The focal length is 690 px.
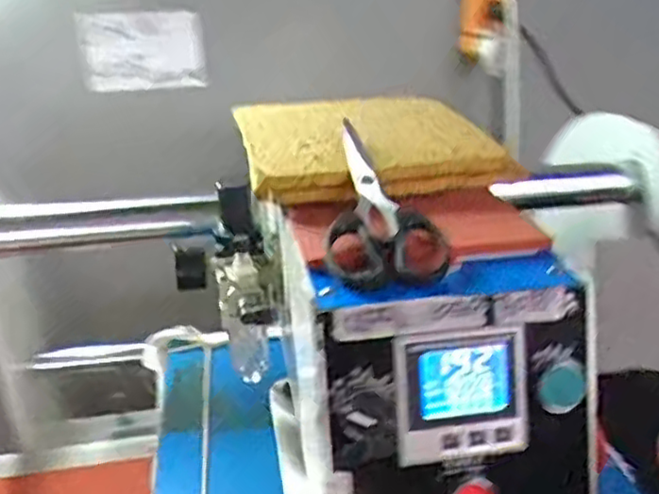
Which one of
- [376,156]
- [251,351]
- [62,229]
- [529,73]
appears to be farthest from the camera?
[529,73]

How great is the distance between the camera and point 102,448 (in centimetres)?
87.9

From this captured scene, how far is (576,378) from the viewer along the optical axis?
383 millimetres

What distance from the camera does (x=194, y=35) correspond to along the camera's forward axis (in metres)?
0.95

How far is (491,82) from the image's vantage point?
98.7 cm

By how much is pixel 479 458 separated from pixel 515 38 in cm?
69.9

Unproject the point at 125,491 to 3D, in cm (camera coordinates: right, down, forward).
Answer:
(-22.0, 26.4, 74.7)

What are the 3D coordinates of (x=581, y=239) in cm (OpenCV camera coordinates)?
(31.4, -0.9, 86.5)

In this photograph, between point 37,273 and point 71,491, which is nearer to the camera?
point 71,491

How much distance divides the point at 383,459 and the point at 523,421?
0.271 feet

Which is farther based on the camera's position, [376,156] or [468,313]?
[376,156]

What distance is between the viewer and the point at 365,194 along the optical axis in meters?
0.45

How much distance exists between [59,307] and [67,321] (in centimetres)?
2.5

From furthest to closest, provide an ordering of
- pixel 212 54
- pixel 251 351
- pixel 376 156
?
pixel 212 54 → pixel 251 351 → pixel 376 156

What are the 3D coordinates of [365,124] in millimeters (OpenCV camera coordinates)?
(28, -96, 544)

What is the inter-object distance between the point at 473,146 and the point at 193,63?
580mm

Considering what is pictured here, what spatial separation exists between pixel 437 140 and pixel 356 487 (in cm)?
26.0

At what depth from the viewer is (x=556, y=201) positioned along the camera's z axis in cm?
79.8

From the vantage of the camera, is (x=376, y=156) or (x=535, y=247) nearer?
(x=535, y=247)

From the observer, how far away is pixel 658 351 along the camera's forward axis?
41.48 inches

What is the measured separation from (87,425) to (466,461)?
80.2 cm

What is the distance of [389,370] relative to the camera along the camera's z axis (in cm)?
37.2

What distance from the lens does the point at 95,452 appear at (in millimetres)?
872
